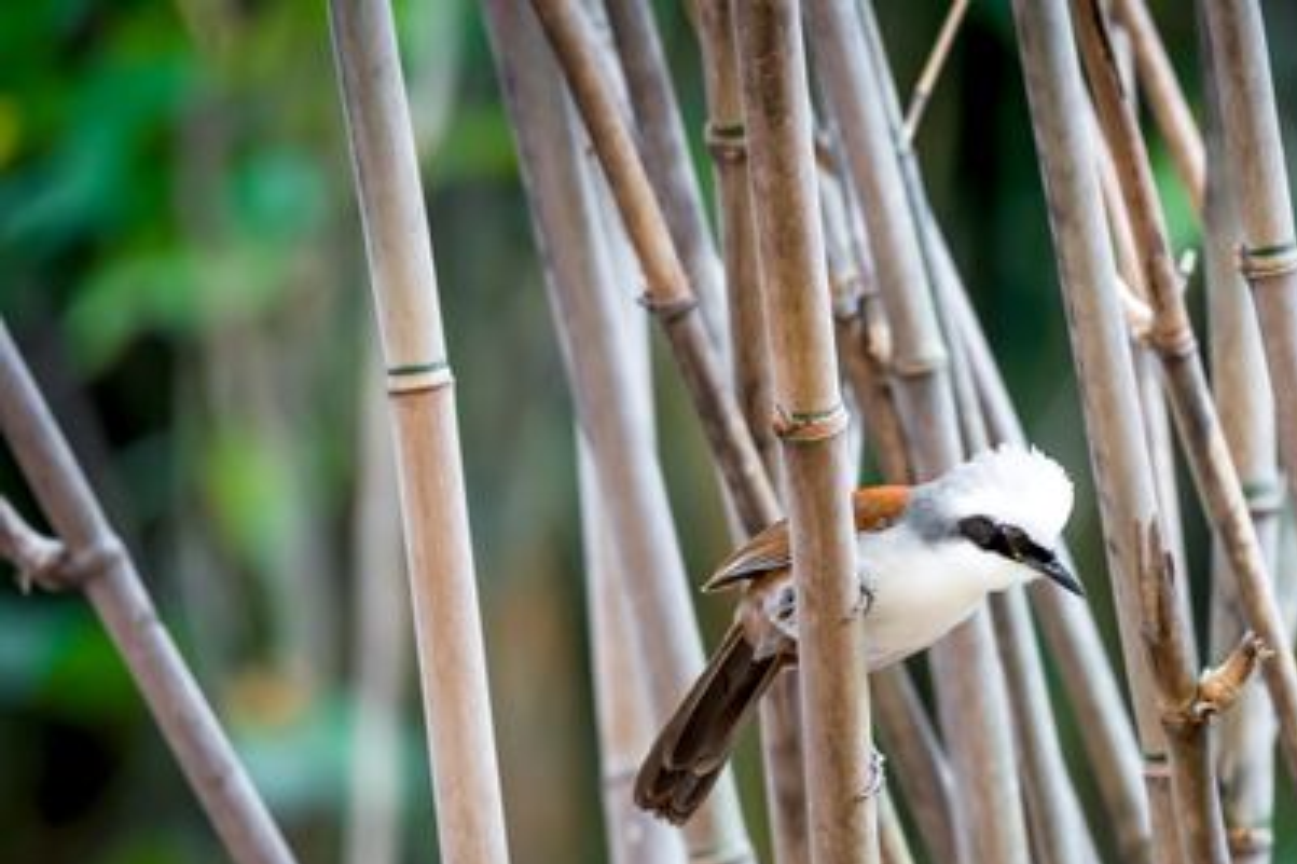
> i need the depth for the bird
Answer in feet.
6.0
> i need the depth for point (916, 758)
Answer in feet.
6.2
> i need the depth for point (638, 493)
Answer in feet.
5.9
> i need the depth for point (431, 584)
Answer in feet.
5.4
> i need the depth for point (881, 532)
Answer in feet.
6.3
> Judging from the image, how far is point (638, 493) from the bird at (894, 603), in feet?
0.5
> Give me the direct distance from point (431, 584) to point (916, 758). Answer in feet.
1.2
